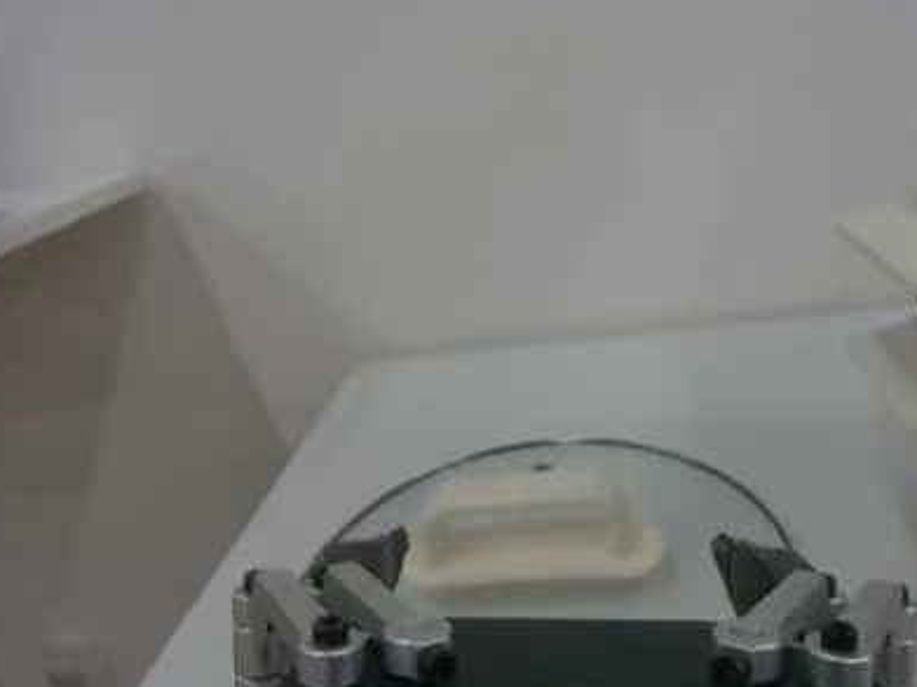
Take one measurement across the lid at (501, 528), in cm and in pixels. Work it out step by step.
Actual size ≈ 27.1 cm
Opposite edges: (343, 528), (782, 528)
Size in the image = 782 - 343 = 439 px
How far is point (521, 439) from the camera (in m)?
0.57
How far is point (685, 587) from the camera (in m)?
0.41
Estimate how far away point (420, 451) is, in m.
0.58
